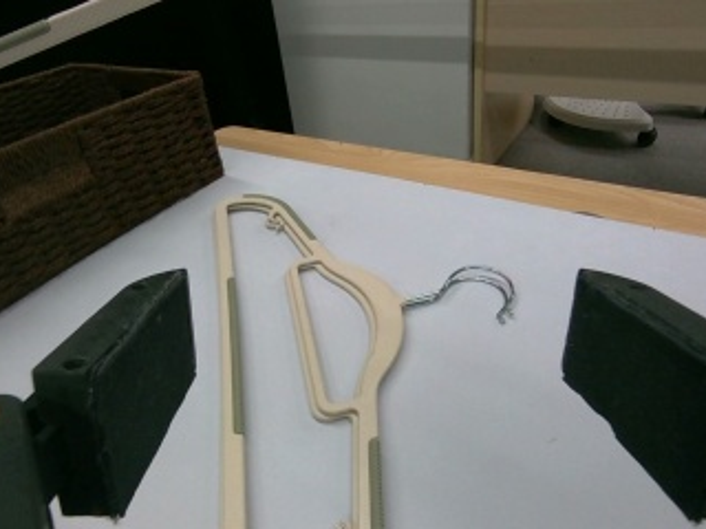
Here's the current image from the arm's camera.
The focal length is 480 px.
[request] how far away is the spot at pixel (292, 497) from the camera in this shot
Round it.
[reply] It's roughly 25 cm from the lens.
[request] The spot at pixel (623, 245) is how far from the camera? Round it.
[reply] Estimated at 37 cm.
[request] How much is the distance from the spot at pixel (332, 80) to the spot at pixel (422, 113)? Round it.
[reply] 36 cm or so.
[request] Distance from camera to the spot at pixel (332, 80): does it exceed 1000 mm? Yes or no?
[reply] yes
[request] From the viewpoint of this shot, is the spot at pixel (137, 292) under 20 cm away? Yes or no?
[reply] yes
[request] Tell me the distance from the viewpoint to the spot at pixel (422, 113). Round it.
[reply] It's about 160 cm away.
